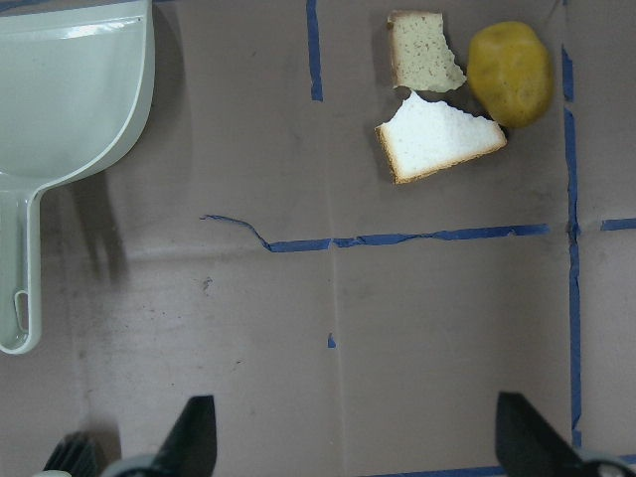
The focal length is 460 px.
the point at (373,149) range from camera ... 17.1 inches.
spatial distance the point at (477,69) to the point at (604,325) ... 10.9 inches.
estimated depth of the point at (604,325) ... 17.7 inches.
